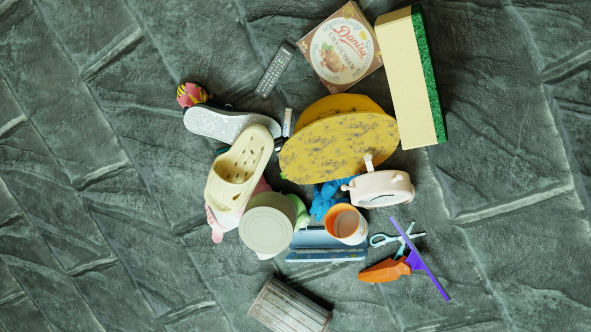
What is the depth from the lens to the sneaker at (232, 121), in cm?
101.4
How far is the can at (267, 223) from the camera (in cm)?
97.0
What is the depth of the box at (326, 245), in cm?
105.1
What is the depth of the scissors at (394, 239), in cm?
102.1
